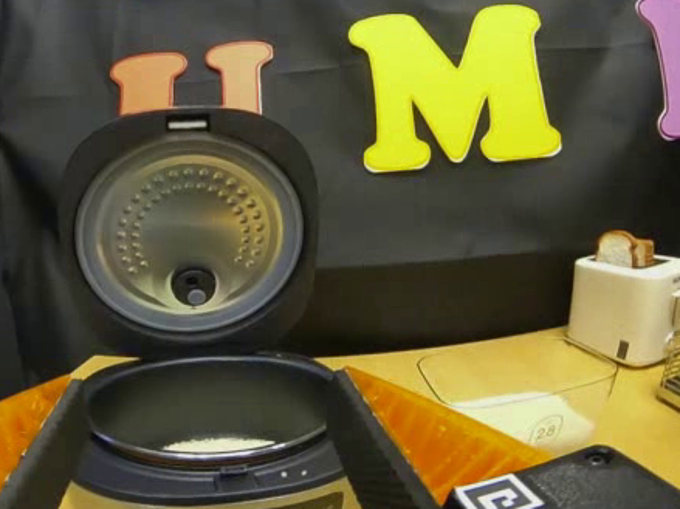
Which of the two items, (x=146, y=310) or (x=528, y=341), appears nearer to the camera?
(x=146, y=310)

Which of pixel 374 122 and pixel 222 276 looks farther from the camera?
pixel 374 122

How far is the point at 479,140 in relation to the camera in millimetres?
734

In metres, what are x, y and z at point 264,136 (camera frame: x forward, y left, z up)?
(0.349, 0.055, 0.098)

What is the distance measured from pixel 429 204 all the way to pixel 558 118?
267 millimetres

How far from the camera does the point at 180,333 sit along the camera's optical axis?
408 millimetres

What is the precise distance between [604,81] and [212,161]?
68.2 centimetres

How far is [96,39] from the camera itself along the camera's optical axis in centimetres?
77.7

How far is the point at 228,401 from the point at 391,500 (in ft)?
1.112

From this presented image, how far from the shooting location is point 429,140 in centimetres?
74.5

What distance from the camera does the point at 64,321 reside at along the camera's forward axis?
0.829 meters

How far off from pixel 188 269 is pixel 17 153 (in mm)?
639

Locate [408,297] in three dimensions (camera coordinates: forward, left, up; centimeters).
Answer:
(79.8, -11.3, -8.2)

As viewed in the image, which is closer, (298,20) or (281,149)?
(281,149)

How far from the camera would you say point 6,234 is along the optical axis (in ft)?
2.569

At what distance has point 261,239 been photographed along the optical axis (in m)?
0.405

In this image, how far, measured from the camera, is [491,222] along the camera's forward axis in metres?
0.759

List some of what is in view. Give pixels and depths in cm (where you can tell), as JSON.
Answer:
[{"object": "toaster", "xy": [628, 307]}, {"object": "open cooker", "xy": [216, 480], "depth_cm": 22.9}]
